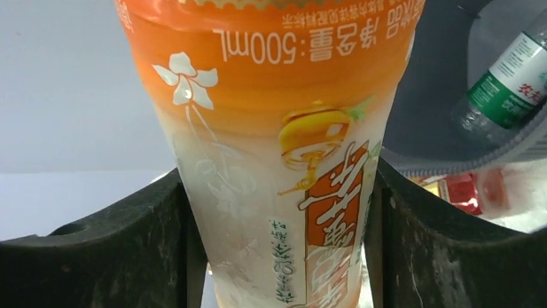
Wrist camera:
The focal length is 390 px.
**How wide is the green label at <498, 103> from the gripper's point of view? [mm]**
36 mm

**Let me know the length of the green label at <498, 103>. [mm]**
61 mm

